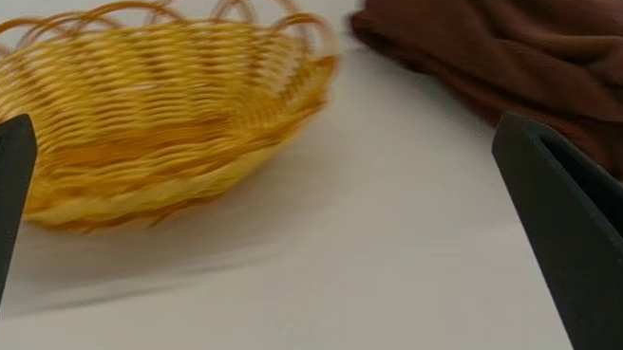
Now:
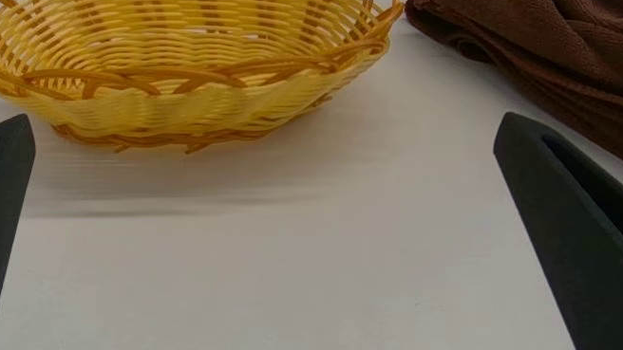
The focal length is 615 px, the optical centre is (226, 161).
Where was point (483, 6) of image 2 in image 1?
[418, 27]
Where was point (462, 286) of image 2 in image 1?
[418, 333]
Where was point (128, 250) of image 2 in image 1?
[109, 340]
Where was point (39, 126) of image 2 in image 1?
hidden
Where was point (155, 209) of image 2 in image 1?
[128, 290]
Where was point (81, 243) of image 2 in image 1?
[64, 338]
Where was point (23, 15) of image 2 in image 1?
out of view
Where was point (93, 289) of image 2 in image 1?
out of view
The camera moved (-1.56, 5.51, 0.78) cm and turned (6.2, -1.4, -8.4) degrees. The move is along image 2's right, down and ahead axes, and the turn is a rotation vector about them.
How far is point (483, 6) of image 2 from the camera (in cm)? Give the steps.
Match in image 1: (418, 27)
Lens distortion: small
Corrected for the turn = (418, 27) rotated by (-6.2, 1.4, 8.4) degrees = (444, 124)
Parallax in y = 124 - 6 = 118 px
Pixels from centre = 124 - 161 = -37 px
Depth = (focal length × move down - pixels from centre × move ahead) / parallax = (615 × 5.51 - (-37) × 0.78) / 118 = (3388.65 - (-28.86)) / 118 = 3417.51 / 118 = 29.0 cm
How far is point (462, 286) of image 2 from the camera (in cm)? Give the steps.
Match in image 1: (418, 333)
Lens distortion: small
Corrected for the turn = (418, 333) rotated by (-6.2, 1.4, 8.4) degrees = (409, 438)
Parallax in y = 438 - 286 = 152 px
Pixels from centre = 438 - 161 = 277 px
Depth = (focal length × move down - pixels from centre × move ahead) / parallax = (615 × 5.51 - 277 × 0.78) / 152 = (3388.65 - 216.06) / 152 = 3172.59 / 152 = 20.9 cm
